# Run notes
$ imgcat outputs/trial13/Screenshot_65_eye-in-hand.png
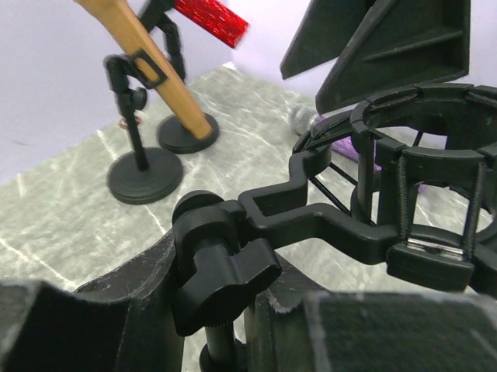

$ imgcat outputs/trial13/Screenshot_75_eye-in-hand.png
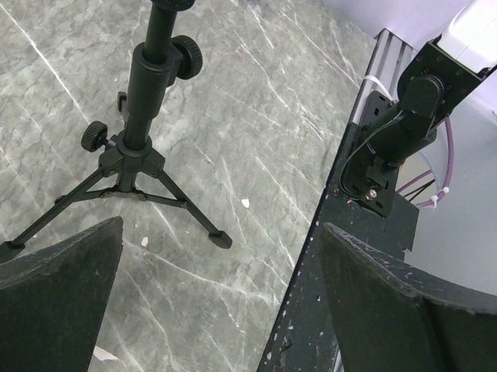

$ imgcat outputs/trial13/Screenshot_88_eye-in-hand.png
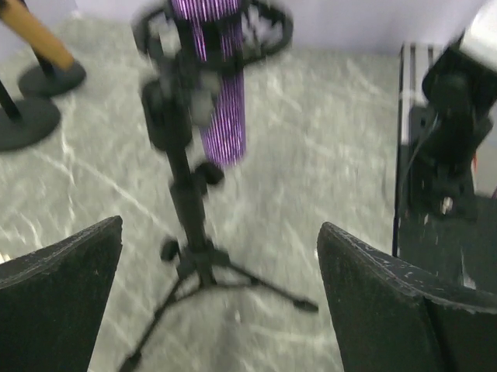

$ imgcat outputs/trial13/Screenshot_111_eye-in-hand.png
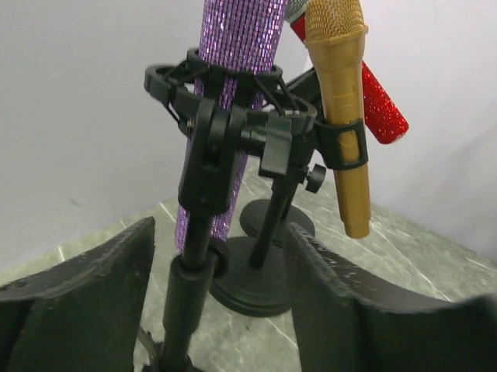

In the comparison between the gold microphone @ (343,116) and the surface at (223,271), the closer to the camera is the surface at (223,271).
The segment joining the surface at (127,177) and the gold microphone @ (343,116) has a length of 27 cm.
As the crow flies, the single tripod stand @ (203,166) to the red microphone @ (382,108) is 34 cm.
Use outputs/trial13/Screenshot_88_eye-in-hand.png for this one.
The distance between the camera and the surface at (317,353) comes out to 29 cm.
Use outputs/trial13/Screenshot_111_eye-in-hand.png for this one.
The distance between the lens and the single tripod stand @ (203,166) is 12 cm.
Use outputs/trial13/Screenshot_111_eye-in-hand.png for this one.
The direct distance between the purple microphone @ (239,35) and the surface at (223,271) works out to 12 cm.
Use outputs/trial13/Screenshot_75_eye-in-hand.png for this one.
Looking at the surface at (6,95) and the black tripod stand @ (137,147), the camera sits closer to the black tripod stand @ (137,147).
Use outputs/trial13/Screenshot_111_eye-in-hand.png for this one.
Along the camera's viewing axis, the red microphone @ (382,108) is 40 cm out.
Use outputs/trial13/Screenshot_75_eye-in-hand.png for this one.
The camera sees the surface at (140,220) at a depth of 28 cm.
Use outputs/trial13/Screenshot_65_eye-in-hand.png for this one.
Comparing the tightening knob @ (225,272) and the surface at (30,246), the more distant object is the surface at (30,246).
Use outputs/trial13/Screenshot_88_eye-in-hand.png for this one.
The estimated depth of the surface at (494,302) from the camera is 7 cm.
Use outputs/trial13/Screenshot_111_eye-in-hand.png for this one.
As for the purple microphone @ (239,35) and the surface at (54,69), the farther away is the surface at (54,69).
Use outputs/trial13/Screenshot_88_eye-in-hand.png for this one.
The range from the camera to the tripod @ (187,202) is 21 cm.
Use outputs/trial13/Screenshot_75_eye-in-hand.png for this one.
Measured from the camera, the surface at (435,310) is 7 cm away.
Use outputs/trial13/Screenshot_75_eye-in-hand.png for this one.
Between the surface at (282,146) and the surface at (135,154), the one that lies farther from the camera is the surface at (282,146).
